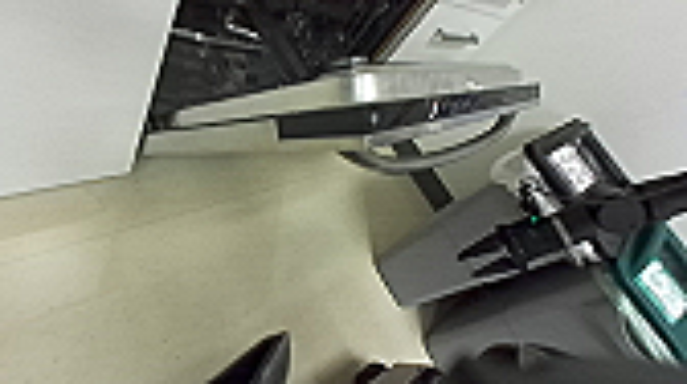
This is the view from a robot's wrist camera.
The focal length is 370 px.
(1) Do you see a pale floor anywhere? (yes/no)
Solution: yes
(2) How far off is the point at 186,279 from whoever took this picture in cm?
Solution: approximately 96.4 centimeters
